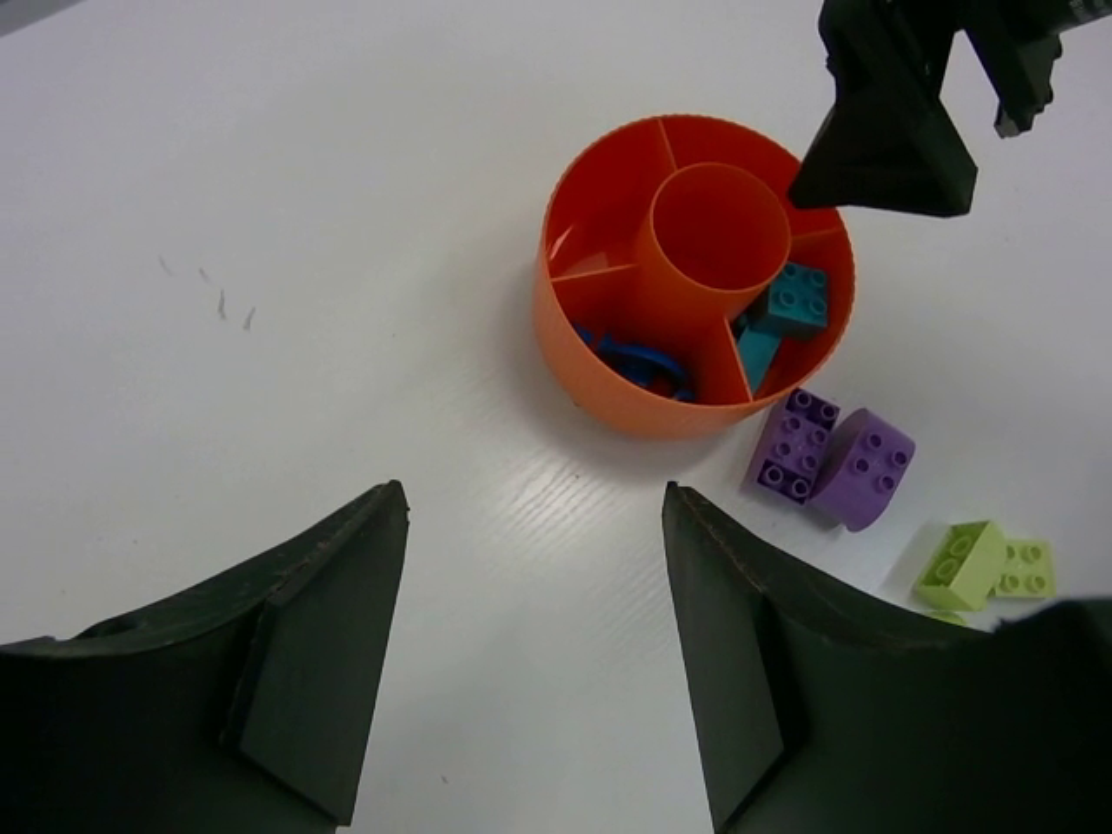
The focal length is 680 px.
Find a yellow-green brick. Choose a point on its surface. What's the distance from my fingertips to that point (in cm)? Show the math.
Where the fingertips would meet: pixel (531, 502), depth: about 14.9 cm
Yellow-green brick: pixel (963, 572), depth: about 35.6 cm
Forward = object depth - fingertip depth = 35.6 - 14.9 = 20.7 cm
Right of the fingertips: about 21.8 cm
Down from the fingertips: about 6.3 cm
Straight-line distance = sqrt(forward^2 + right^2 + down^2) = sqrt(20.7^2 + 21.8^2 + 6.3^2) = 30.7 cm
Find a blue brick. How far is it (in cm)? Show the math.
Location: (789, 308)
Edges: (783, 336), (801, 266)
Span in pixels = sqrt((801 - 783)^2 + (336 - 266)^2) = 72 px
Real span: about 3.6 cm
Depth = focal length * real span / span in pixels = 680 * 3.6 / 72 = 34.0 cm
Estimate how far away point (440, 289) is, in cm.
38.8
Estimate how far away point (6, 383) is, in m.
0.347
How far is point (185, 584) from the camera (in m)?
0.334
